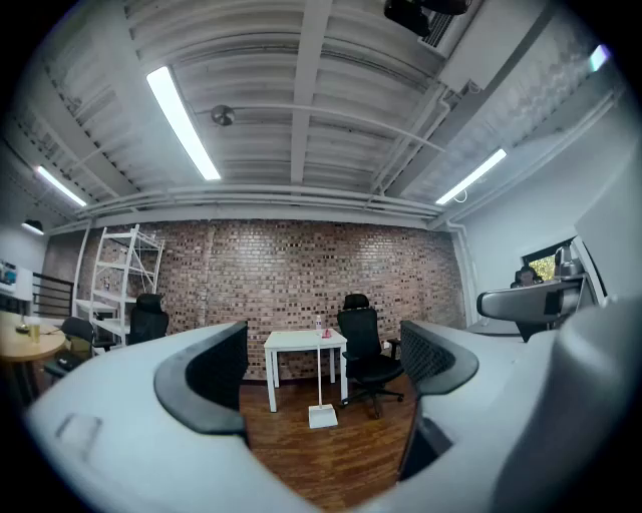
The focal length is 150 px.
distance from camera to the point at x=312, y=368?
1.684 metres.
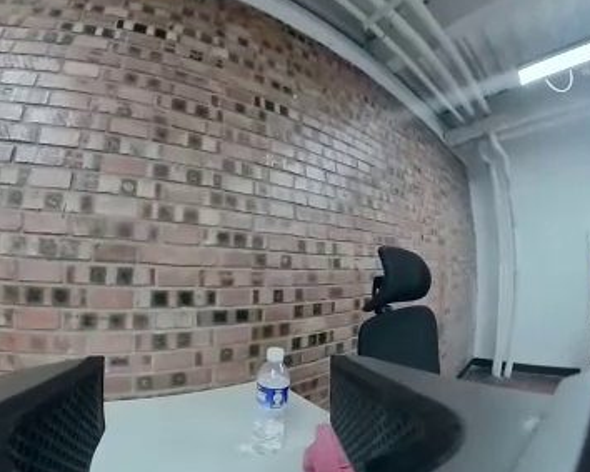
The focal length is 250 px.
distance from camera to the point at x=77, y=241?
0.449 metres.
